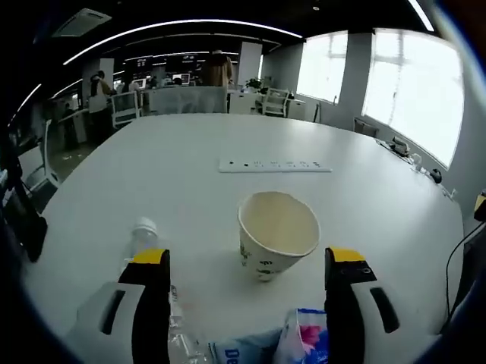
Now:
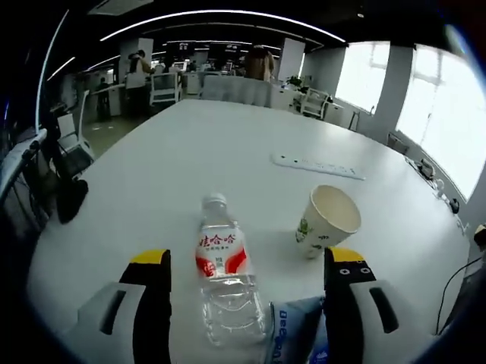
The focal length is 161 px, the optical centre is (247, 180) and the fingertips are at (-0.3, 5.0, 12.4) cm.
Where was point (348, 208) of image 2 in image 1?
[299, 217]
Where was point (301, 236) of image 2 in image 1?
[244, 260]
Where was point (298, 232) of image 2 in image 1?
[240, 254]
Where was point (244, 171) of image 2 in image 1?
[187, 186]
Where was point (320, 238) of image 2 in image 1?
[263, 263]
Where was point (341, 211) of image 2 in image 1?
[291, 222]
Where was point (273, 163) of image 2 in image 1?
[219, 171]
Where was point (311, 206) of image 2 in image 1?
[242, 227]
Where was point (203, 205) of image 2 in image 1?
[133, 233]
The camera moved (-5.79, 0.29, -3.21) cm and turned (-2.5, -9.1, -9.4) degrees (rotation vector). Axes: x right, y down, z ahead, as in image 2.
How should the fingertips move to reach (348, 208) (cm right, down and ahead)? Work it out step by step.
Match in image 1: (299, 217)
Lens distortion: too large to triangulate
Depth ≈ 16.8 cm
Right of the camera ≈ 12.4 cm
Down from the camera ≈ 3.5 cm
Offset = (right, down, depth) − fingertips = (12.4, 3.5, 16.8) − (-0.3, 5.0, 12.4) = (12.7, -1.5, 4.4) cm
Between the fingers? no
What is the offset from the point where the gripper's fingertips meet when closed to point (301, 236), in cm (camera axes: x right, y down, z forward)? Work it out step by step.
Match in image 1: (244, 260)
Lens distortion: too large to triangulate
Depth ≈ 17.7 cm
Right of the camera ≈ 6.5 cm
Down from the camera ≈ 6.8 cm
Offset = (right, down, depth) − fingertips = (6.5, 6.8, 17.7) − (-0.3, 5.0, 12.4) = (6.8, 1.8, 5.3) cm
Between the fingers? no
